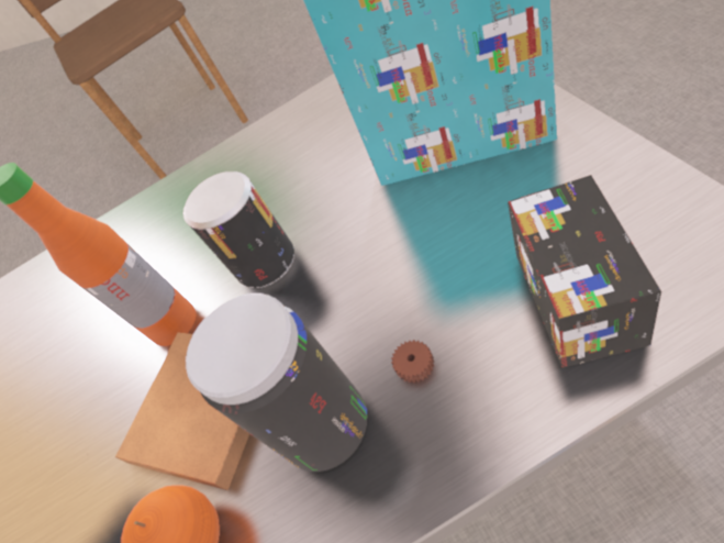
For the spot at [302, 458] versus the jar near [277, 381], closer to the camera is the jar near [277, 381].
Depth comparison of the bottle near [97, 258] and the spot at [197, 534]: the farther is the bottle near [97, 258].
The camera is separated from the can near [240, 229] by 51 cm.
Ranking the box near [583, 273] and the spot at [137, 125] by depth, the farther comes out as the spot at [137, 125].
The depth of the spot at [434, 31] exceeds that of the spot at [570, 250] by 8 cm.
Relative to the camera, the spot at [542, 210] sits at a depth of 42 cm.
